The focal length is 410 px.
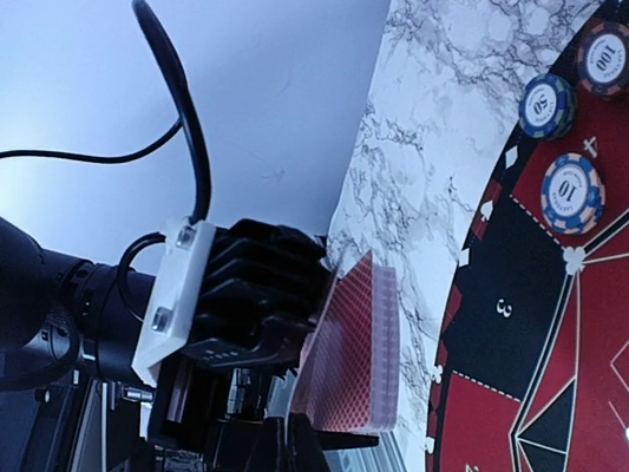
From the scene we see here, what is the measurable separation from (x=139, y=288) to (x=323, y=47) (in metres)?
0.47

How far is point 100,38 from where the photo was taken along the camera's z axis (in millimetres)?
472

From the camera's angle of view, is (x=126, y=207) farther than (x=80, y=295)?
Yes

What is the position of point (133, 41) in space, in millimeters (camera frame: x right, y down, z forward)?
(-249, -272, 486)

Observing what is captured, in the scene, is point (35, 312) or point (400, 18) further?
point (400, 18)

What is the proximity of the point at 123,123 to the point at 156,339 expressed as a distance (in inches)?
21.43

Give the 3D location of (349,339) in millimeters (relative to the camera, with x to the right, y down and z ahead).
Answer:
(14, 39, 153)

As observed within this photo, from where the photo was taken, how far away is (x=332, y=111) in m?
0.59

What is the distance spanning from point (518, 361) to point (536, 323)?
2.7cm

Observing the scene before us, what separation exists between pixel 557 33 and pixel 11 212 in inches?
31.77

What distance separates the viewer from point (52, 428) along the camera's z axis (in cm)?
383.9

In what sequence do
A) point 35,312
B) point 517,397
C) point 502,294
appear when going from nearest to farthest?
point 35,312
point 517,397
point 502,294

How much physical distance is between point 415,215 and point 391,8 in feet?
0.94

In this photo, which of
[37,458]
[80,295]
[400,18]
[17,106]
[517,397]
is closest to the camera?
[80,295]

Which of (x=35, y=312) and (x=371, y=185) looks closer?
(x=35, y=312)

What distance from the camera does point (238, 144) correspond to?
0.60 meters

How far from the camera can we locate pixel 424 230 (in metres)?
0.36

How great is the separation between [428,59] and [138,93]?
1.326 feet

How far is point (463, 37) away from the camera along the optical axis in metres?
0.31

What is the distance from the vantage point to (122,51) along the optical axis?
1.606 ft

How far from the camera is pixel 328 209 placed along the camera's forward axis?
2.264ft

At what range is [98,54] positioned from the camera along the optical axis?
1.587 feet

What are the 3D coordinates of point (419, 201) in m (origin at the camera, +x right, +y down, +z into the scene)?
(0.099, -0.032, 0.375)
